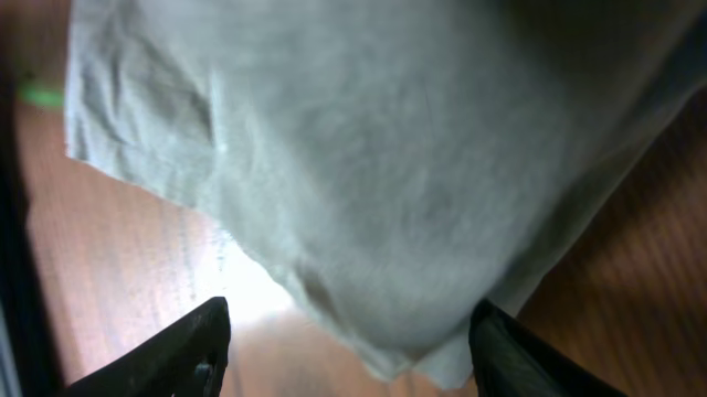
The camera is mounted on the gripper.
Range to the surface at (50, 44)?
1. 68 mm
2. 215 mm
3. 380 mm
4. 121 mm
2.
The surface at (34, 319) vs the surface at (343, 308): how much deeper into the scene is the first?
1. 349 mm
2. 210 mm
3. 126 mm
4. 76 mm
4.
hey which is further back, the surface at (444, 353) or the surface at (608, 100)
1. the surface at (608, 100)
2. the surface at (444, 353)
2.
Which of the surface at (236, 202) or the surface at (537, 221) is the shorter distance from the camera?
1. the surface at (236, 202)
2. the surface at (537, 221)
2.
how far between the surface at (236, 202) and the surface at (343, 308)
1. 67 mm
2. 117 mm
1.
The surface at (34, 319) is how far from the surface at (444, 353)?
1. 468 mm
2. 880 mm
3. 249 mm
3.
